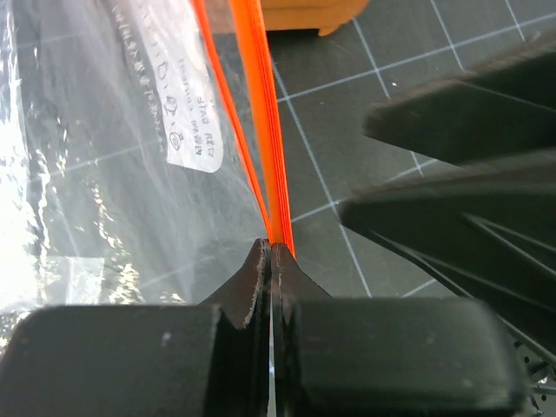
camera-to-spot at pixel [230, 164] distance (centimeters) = 30.3
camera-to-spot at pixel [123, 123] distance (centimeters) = 28.2
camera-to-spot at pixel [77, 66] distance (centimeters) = 27.9
